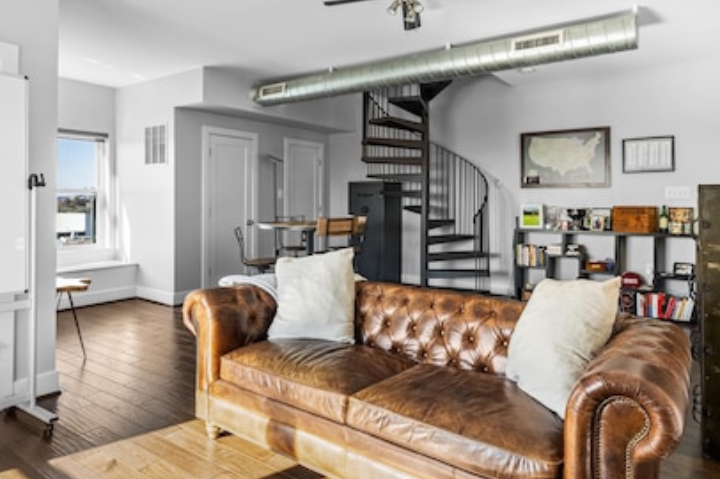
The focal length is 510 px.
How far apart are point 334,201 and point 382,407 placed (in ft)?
21.1

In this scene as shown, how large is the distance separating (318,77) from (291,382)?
407 centimetres

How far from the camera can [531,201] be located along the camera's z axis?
6.36 meters

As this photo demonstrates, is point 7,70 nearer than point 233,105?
Yes

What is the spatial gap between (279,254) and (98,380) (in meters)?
3.52

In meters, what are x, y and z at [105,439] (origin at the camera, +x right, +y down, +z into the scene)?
(-1.36, 1.06, 2.78)

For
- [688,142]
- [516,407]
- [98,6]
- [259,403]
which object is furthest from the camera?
[688,142]

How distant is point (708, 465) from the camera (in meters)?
2.62

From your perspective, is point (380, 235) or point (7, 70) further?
point (380, 235)

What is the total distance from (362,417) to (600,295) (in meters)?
1.11

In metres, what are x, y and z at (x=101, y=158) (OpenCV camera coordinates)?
(-3.44, -1.09, 6.68)

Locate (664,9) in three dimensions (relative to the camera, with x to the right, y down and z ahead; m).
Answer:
(2.34, -1.78, 3.85)

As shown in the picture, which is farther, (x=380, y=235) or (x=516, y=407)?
(x=380, y=235)

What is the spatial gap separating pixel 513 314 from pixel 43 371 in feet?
9.76

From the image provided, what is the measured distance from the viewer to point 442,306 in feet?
8.89

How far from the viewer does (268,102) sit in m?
6.16

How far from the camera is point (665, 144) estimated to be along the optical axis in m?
5.46

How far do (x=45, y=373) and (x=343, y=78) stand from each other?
3.84m

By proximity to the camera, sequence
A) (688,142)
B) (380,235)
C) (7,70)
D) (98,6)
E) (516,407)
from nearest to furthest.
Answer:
(516,407)
(7,70)
(98,6)
(688,142)
(380,235)

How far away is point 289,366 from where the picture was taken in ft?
8.18

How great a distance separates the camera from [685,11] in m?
3.88

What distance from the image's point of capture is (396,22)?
4.19 m

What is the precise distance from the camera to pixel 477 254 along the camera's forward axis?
6482 mm
